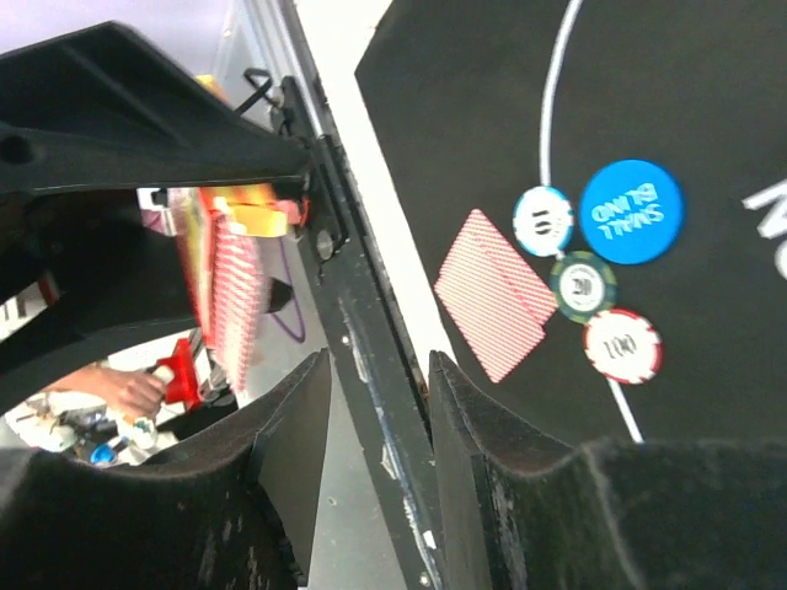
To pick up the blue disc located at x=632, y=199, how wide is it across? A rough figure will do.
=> Approx. 2 inches
